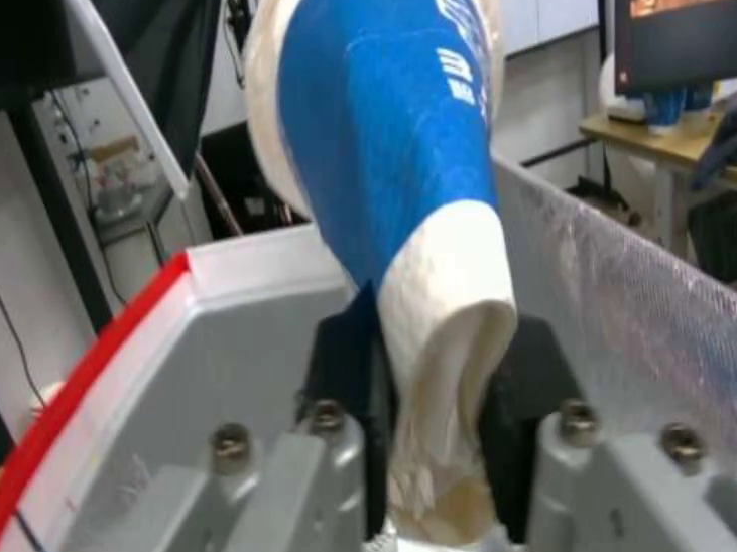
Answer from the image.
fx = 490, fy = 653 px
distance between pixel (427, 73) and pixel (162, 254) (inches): 71.2
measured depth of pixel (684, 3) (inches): 41.7
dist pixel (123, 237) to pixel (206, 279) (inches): 62.0
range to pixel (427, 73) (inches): 4.2
